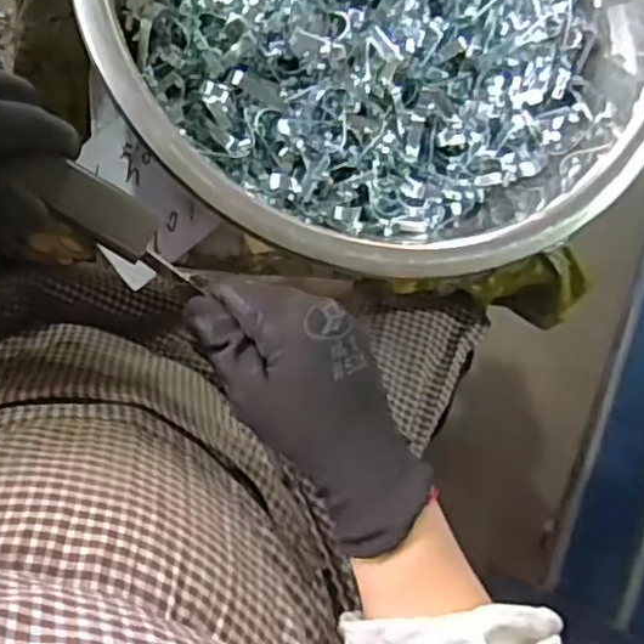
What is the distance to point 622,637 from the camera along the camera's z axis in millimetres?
971

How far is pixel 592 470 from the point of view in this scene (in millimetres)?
1108

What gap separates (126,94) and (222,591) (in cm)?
26.0

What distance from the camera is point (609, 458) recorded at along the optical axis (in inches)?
42.91

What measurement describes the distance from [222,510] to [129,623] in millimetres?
157

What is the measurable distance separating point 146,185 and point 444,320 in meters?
0.285

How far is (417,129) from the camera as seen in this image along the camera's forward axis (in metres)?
0.531

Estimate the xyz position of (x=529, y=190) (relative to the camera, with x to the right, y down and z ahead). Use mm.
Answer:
(128, -88, 538)

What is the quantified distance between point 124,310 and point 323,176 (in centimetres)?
18.0

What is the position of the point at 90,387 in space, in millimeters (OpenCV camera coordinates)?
(-144, 40, 441)

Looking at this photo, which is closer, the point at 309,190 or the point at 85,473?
the point at 85,473

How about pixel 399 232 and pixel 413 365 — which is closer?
pixel 399 232

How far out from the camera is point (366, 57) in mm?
505

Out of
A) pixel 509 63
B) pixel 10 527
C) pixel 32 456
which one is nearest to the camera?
pixel 10 527

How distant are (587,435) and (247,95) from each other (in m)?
0.832

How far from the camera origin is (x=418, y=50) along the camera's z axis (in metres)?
0.523

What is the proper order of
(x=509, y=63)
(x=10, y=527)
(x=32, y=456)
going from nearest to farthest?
1. (x=10, y=527)
2. (x=32, y=456)
3. (x=509, y=63)

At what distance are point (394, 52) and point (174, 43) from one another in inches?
5.75

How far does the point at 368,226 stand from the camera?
511 millimetres

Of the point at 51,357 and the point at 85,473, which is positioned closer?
the point at 85,473

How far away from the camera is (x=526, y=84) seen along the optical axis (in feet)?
1.772

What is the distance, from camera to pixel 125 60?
0.399m

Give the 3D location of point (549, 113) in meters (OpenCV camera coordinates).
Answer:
(0.143, -0.140, 0.544)
